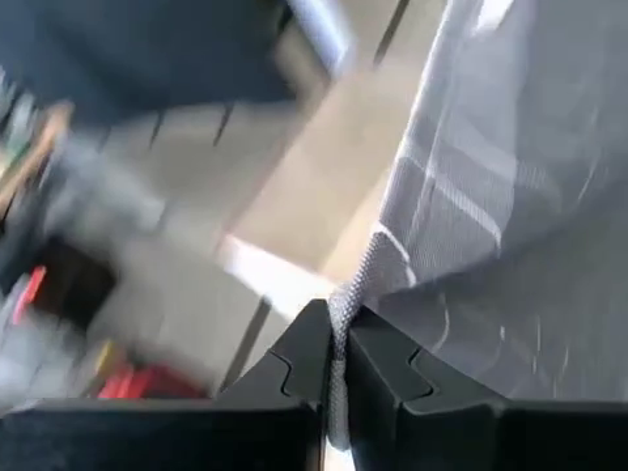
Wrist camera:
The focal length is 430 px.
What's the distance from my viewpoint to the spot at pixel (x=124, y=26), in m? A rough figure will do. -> 2.44m
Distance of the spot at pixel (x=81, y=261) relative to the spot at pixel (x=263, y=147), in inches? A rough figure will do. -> 47in
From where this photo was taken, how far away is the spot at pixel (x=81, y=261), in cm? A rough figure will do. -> 230cm
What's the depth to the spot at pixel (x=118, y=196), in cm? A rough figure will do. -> 306cm
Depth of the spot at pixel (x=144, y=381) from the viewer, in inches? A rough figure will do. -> 53in
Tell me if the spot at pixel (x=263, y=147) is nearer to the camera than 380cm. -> yes
